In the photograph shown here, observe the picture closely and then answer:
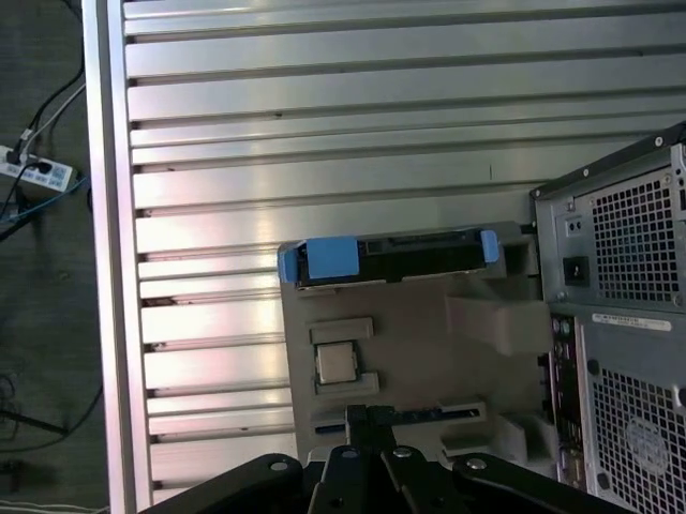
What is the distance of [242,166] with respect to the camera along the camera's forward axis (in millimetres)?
383

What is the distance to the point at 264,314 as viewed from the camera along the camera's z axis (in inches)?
14.83

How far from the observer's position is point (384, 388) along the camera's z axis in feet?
1.21

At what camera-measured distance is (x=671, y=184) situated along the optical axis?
0.778 feet

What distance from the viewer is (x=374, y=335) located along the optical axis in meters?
0.37

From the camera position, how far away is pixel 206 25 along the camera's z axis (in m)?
0.39

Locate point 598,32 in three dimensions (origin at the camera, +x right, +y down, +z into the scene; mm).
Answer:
(242, -216, 395)

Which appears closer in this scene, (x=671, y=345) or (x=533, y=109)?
(x=671, y=345)

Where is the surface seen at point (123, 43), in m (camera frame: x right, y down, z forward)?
(-0.198, -0.199, 0.383)

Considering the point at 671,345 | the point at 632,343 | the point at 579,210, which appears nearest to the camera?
the point at 671,345

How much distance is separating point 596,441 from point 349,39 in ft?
1.28

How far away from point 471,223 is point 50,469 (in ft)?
4.47

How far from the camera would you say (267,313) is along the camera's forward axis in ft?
1.24

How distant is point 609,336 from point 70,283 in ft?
4.31

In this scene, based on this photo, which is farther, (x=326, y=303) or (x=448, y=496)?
(x=326, y=303)

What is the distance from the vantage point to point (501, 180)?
15.21 inches

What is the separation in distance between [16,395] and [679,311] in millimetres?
1482

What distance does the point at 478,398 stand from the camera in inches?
14.20

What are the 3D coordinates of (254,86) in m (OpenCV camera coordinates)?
(-0.078, -0.160, 0.386)

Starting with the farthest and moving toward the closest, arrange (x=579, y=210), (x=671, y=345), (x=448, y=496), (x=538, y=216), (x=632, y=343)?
(x=538, y=216)
(x=579, y=210)
(x=632, y=343)
(x=671, y=345)
(x=448, y=496)

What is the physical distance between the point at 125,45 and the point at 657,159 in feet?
1.40

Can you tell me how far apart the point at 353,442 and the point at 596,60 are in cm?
43.0
